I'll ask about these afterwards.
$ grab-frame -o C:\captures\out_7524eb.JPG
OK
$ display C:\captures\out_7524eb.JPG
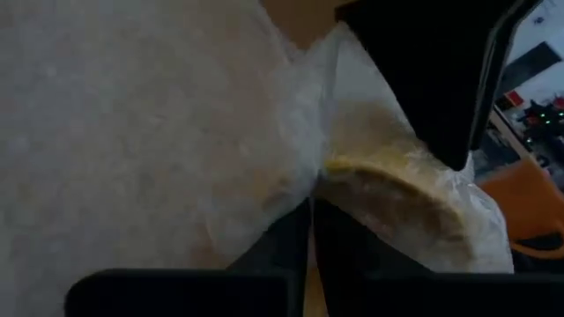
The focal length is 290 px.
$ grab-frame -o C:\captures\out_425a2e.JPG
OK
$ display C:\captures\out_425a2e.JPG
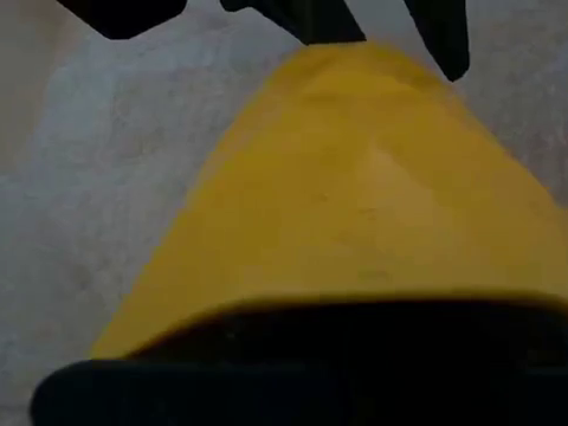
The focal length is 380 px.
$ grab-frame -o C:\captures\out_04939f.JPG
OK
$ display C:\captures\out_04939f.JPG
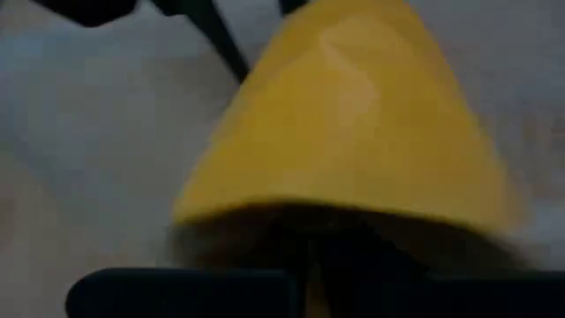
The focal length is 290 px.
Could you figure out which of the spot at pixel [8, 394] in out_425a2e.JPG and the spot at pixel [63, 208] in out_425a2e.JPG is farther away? The spot at pixel [63, 208] in out_425a2e.JPG.
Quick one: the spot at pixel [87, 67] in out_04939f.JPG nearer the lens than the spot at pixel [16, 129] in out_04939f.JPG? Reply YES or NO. NO
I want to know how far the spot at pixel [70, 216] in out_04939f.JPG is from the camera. About 14.8 cm from the camera.
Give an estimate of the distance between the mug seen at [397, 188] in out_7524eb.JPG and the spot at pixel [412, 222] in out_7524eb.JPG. roughly 1.5 cm
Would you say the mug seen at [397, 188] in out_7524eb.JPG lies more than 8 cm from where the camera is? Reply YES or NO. YES
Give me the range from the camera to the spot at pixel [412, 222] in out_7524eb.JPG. 10.5 cm, roughly.
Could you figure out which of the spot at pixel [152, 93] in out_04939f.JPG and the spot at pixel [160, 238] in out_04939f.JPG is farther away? The farther one is the spot at pixel [152, 93] in out_04939f.JPG.
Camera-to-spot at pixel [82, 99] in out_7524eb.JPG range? Estimated at 13.3 cm.
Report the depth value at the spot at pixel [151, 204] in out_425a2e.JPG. 18.4 cm or so.
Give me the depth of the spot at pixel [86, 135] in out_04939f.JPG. Close to 18.1 cm.
